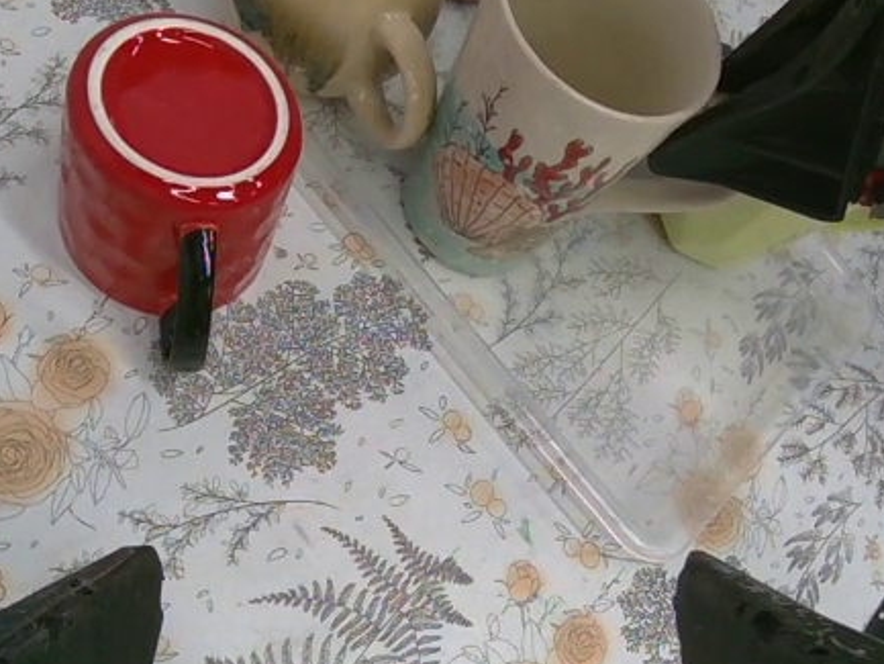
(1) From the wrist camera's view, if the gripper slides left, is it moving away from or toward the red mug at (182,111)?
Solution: toward
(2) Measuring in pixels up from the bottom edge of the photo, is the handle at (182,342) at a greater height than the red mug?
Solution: no
